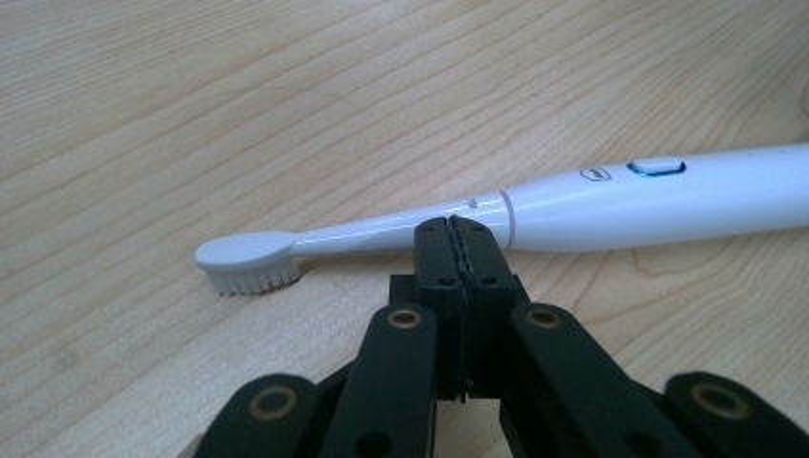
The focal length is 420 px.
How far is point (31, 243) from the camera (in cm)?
11.6
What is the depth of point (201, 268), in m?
0.109
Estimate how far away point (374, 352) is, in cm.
6.4
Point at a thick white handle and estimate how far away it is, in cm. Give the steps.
Position in the image: (653, 201)
Edge pixels: (655, 160), (664, 243)
Size in the image = sqrt((664 - 655)**2 + (243 - 160)**2) = 83 px
True size ~ 2.3 cm
Depth = focal length * true size / size in the image = 420 * 2.3 / 83 = 11.6 cm
